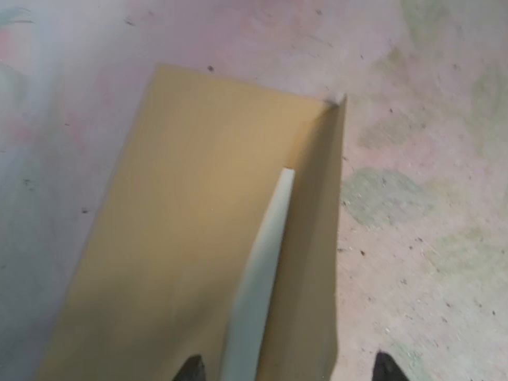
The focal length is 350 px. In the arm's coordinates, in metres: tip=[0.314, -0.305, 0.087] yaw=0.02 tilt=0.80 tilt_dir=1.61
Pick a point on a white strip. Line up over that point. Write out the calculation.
White strip: at (244, 334)
Going straight down, the gripper lands at: (285, 339)
Error right in the image ≈ -0.019 m
Error up in the image ≈ 0.001 m
Image right, in the arm's axes = (cos(yaw), sin(yaw)) = (cos(0.02), sin(0.02)) = (1.000, 0.020)
Image up, in the arm's axes = (-sin(yaw), cos(yaw)) = (-0.020, 1.000)
Move = error right * image right + error up * image up = -0.019 * (1.000, 0.020) + 0.001 * (-0.020, 1.000) = (-0.019, 0.001) m
Goal = tip + move = (0.314, -0.305) + (-0.019, 0.001) = (0.295, -0.304) m
Distance to move = sqrt((-0.019)^2 + 0.001^2) = 0.019 m
Already lined up (within 0.02 m)? 0.019 < 0.02, so yes
